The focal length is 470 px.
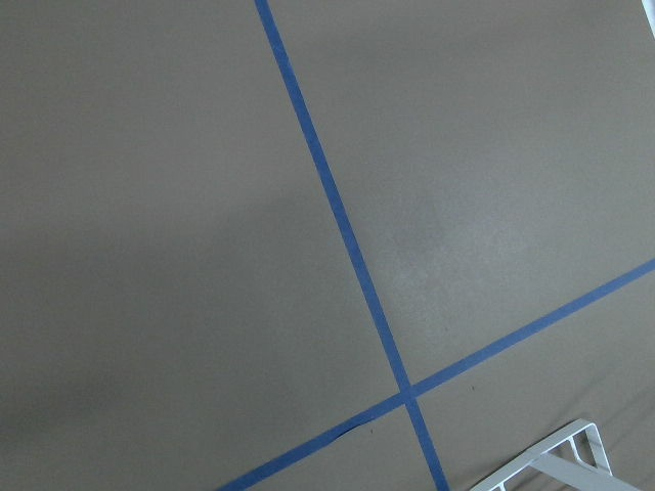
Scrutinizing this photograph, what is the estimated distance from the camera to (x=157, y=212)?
0.322m

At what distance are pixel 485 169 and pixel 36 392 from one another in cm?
37.3

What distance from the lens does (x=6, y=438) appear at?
28.4 cm

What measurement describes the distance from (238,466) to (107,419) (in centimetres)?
9.2

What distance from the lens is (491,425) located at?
39.2 cm

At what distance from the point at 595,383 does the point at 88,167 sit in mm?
454

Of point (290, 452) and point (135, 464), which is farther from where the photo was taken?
point (290, 452)

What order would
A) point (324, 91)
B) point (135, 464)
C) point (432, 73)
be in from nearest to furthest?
point (135, 464)
point (324, 91)
point (432, 73)

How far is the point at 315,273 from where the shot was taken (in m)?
0.354

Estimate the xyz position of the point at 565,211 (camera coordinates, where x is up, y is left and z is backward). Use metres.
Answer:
(0.030, -0.218, -0.435)

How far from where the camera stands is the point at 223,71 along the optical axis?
345mm

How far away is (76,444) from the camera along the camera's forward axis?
0.971 feet

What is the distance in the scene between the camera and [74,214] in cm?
30.6

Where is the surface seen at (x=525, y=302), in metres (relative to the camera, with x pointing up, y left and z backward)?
(-0.051, -0.172, -0.413)

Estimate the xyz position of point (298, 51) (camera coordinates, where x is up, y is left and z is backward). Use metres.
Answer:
(0.148, 0.023, -0.364)

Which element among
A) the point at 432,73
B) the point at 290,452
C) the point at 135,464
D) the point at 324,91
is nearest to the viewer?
the point at 135,464

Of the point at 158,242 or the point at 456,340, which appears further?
the point at 456,340

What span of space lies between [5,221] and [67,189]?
0.131 feet

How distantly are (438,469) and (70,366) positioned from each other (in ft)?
0.917

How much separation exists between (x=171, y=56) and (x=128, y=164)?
0.273 ft

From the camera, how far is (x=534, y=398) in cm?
40.8

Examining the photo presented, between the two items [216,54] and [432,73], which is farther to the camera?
[432,73]

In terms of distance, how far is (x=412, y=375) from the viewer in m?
0.373
